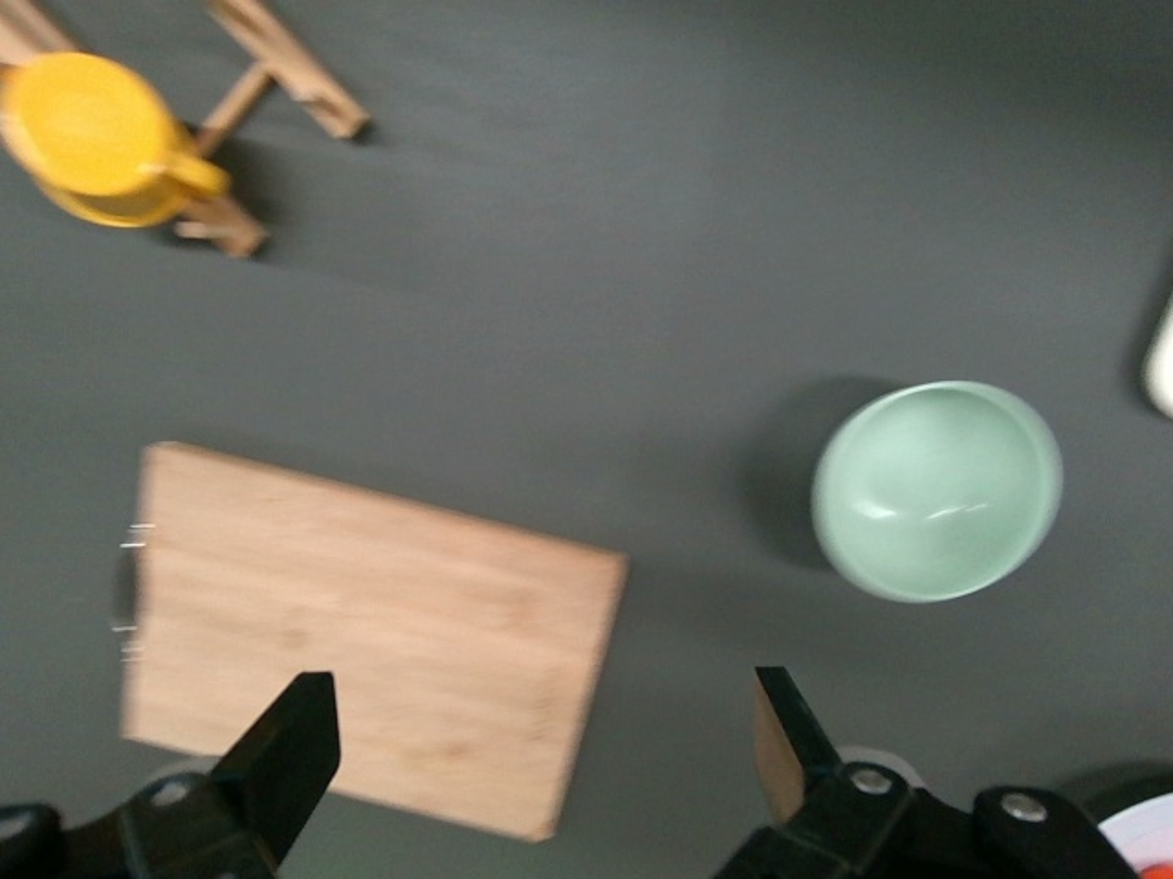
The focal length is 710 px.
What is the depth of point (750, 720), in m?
0.519
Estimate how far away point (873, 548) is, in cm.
45.4
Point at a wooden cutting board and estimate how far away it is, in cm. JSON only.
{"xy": [459, 627], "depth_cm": 50.1}
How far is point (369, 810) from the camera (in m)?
0.556
